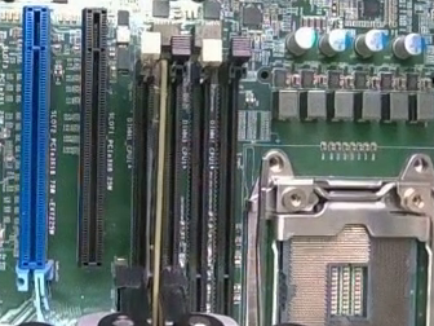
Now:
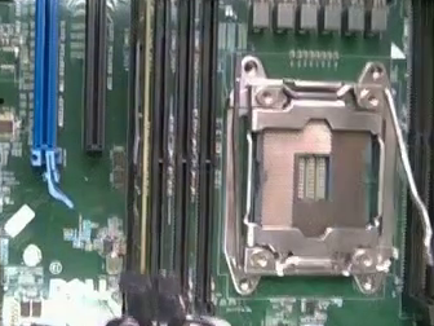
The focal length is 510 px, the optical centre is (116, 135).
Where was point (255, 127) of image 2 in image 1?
[281, 235]
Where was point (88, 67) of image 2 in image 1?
[84, 165]
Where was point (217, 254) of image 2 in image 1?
out of view
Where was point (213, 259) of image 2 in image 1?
out of view
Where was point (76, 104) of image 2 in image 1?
[70, 207]
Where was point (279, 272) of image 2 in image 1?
out of view
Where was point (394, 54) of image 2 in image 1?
out of view
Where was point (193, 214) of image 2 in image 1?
out of view
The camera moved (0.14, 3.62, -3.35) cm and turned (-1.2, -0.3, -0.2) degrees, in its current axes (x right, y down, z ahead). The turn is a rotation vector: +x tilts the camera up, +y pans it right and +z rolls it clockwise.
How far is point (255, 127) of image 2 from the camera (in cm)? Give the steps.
Same point in image 1: (281, 235)
Lens distortion: small
Corrected for the turn = (281, 235) rotated by (1.2, 0.3, 0.2) degrees = (283, 225)
Parallax in y = 225 - 127 = 98 px
Pixels from centre = 225 - 135 = 90 px
Depth = (focal length · move down - pixels from centre · move ahead) / parallax = (510 · 3.62 - 90 · (-3.35)) / 98 = (1846.2 - (-301.5)) / 98 = 2147.7 / 98 = 21.9 cm
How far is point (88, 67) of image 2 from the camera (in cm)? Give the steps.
Same point in image 1: (84, 165)
Lens distortion: small
Corrected for the turn = (84, 165) rotated by (1.2, 0.3, 0.2) degrees = (87, 154)
Parallax in y = 154 - 67 = 87 px
Pixels from centre = 154 - 135 = 19 px
Depth = (focal length · move down - pixels from centre · move ahead) / parallax = (510 · 3.62 - 19 · (-3.35)) / 87 = (1846.2 - (-63.65)) / 87 = 1909.85 / 87 = 22.0 cm
